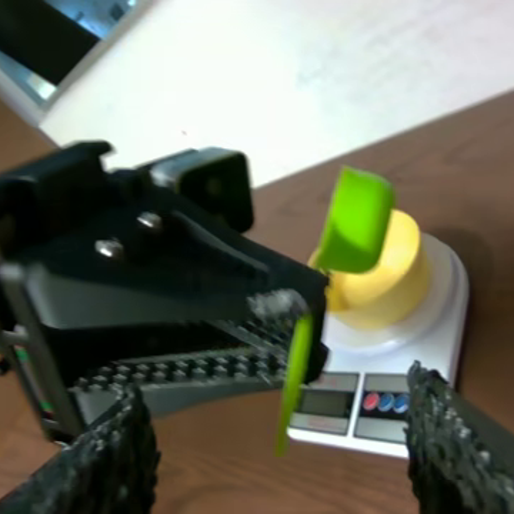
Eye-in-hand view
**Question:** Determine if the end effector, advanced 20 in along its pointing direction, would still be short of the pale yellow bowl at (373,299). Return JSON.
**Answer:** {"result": false}

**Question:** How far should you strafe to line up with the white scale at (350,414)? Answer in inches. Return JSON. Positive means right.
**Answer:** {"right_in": 2.9}

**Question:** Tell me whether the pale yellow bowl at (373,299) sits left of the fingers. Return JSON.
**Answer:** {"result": false}

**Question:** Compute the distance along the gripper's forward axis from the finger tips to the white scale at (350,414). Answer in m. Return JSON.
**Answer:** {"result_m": 0.232}

